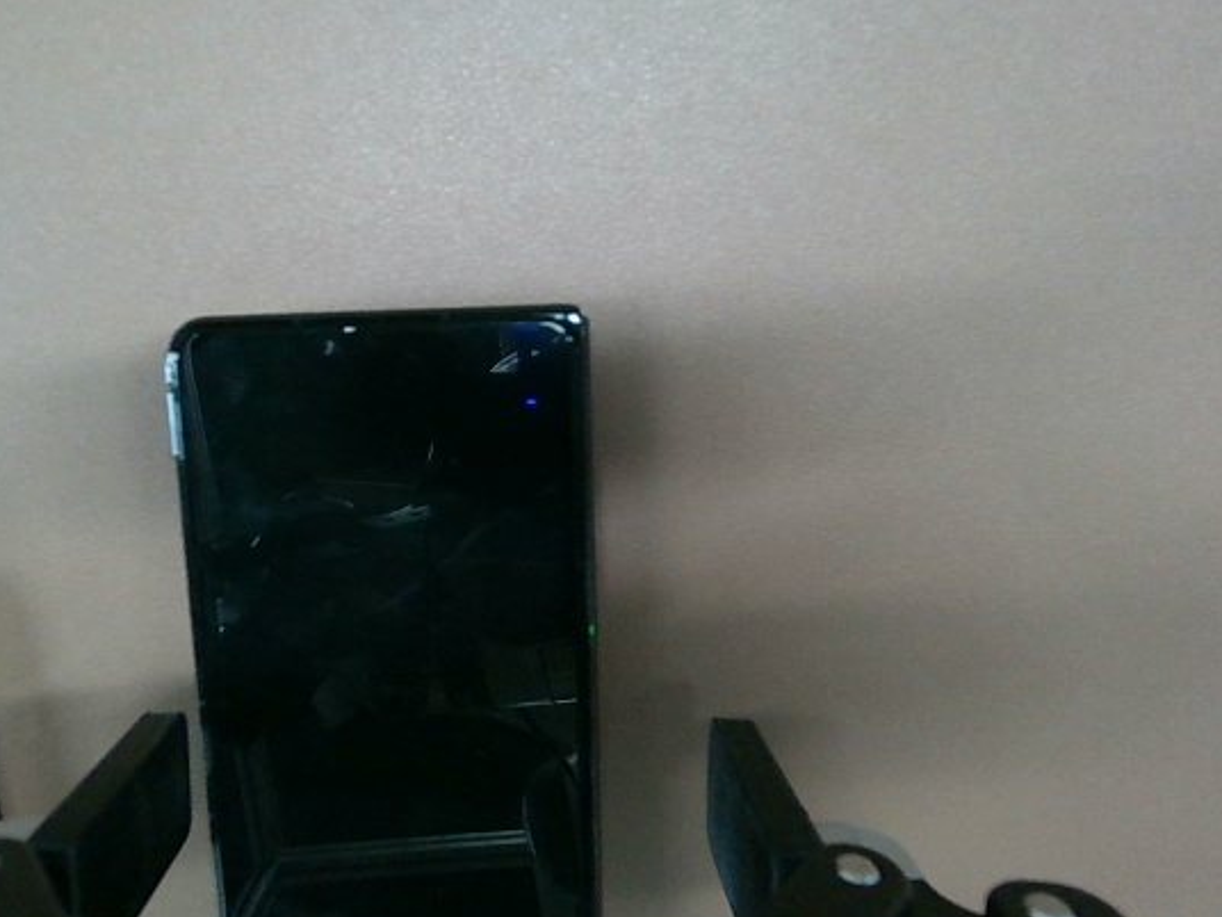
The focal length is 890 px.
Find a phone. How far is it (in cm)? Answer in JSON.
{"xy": [386, 464], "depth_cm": 13.5}
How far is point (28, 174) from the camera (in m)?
0.153
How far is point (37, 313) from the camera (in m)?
0.157
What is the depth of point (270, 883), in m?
0.147
